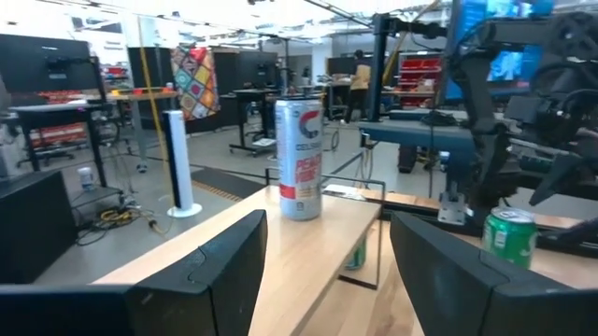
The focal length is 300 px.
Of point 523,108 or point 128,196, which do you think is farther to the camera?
point 128,196

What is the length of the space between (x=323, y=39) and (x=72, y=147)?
14.085 ft

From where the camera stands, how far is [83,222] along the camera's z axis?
8.286ft

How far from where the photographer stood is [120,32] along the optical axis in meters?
4.883

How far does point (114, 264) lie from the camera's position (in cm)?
200.4

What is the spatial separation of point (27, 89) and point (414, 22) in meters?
2.698

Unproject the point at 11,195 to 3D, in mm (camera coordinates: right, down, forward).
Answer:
(-1712, 146, 1768)

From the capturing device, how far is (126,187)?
3202 mm

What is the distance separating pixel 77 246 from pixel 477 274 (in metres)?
2.829

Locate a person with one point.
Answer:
(360, 69)

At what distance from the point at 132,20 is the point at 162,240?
431.4 cm

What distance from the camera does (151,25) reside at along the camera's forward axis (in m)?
5.047

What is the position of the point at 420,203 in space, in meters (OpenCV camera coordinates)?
(0.307, 0.085, 0.777)

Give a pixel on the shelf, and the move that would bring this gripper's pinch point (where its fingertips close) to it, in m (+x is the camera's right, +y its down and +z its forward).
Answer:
[308,233], offset (-0.002, 0.057, 0.256)

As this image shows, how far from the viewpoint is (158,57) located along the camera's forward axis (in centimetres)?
487.0

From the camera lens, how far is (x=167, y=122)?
2457 mm

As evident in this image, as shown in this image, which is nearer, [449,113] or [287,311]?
[287,311]

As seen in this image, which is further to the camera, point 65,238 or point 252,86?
point 252,86

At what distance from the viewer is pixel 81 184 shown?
118.21 inches
